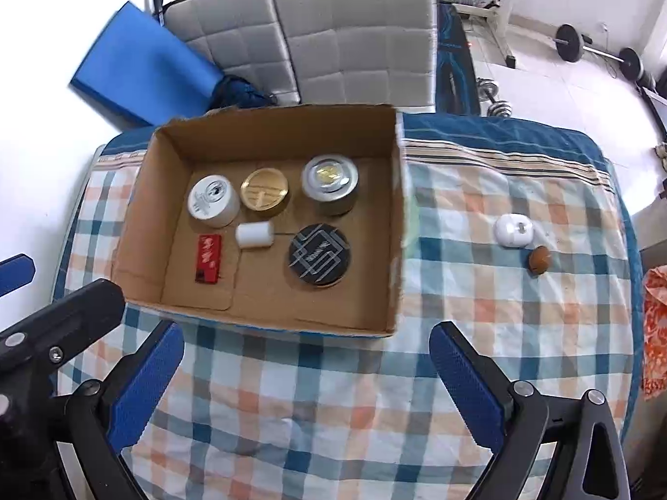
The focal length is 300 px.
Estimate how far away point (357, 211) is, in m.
0.398
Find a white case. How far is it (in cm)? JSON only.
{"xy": [512, 229], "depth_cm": 32.8}
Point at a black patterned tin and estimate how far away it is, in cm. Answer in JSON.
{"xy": [319, 254], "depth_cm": 35.9}
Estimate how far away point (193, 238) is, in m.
0.437
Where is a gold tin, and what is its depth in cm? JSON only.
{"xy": [264, 189], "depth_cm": 40.7}
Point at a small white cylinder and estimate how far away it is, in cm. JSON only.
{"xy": [254, 236], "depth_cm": 39.5}
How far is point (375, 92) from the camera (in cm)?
78.7
